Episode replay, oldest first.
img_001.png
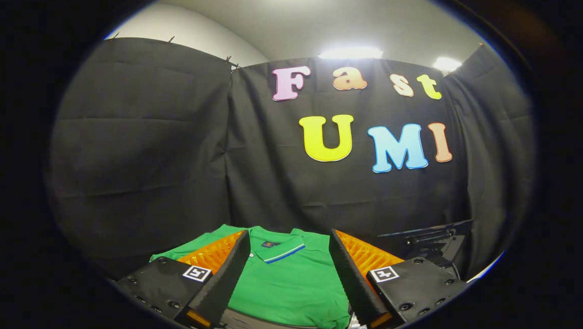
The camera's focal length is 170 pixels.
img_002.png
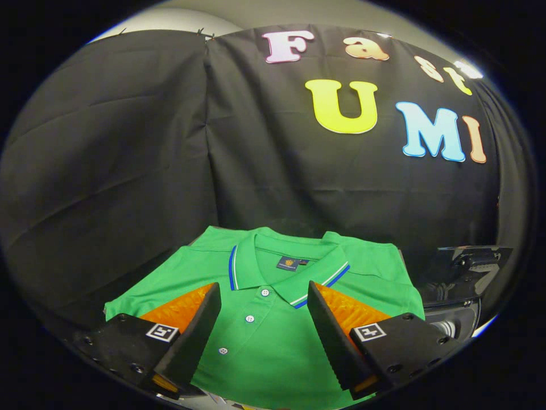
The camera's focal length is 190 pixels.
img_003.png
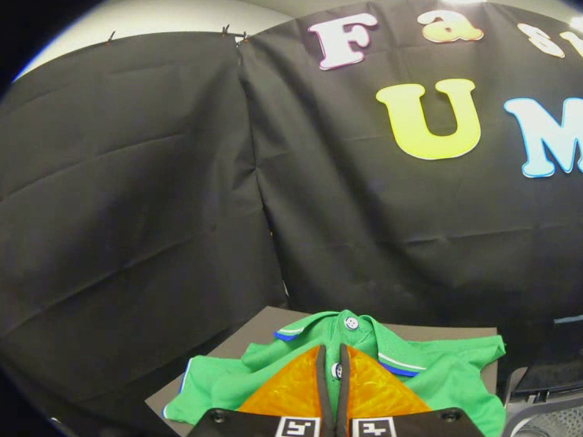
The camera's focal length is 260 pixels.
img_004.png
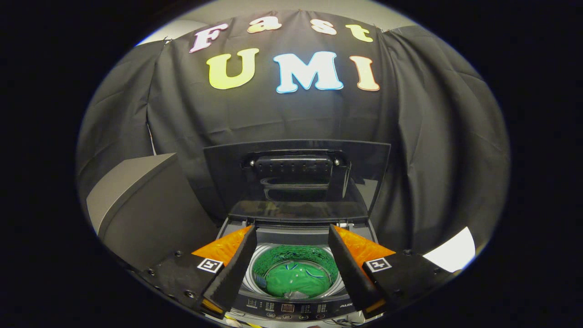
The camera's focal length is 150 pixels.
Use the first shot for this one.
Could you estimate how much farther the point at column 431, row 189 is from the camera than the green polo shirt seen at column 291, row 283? 0.544 metres
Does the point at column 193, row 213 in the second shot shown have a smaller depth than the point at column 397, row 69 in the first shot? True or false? true
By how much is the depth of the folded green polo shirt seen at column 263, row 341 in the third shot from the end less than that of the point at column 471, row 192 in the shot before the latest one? 0.521 metres
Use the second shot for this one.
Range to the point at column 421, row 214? 0.686 metres
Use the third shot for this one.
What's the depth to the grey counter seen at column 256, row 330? 0.374 metres
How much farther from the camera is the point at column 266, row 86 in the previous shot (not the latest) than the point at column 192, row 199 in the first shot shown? 0.142 metres
